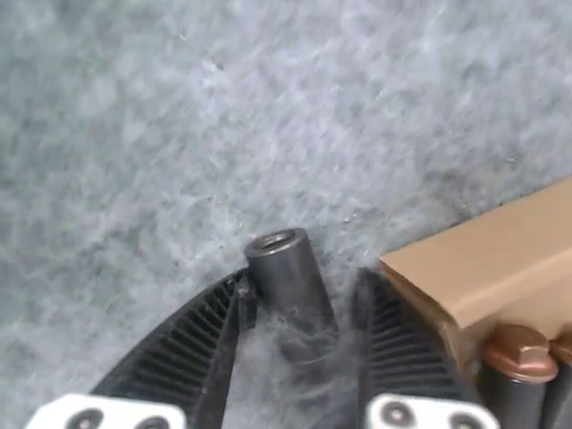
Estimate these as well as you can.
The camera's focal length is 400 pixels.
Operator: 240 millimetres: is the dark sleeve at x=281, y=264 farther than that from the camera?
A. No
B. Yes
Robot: A
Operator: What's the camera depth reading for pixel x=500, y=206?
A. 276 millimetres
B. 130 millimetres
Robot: B
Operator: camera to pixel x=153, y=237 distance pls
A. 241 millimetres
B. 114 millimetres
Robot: B
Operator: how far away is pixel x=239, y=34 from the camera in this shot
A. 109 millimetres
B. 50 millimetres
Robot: A
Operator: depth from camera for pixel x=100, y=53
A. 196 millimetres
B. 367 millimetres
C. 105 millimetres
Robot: C
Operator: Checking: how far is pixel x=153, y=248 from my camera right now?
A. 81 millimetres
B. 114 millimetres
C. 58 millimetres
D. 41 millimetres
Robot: B
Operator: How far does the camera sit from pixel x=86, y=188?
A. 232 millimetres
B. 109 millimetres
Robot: B
